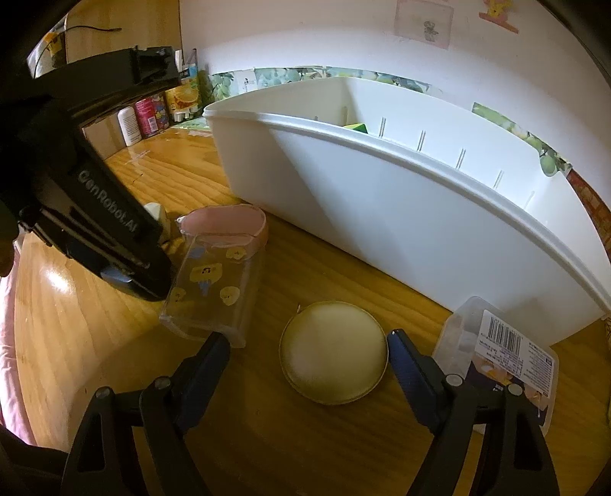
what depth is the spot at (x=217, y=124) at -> 13.3 centimeters
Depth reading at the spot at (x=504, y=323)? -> 9.3 centimeters
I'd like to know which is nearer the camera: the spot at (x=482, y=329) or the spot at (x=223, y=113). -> the spot at (x=482, y=329)
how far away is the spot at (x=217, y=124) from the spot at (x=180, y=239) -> 9.6 centimeters
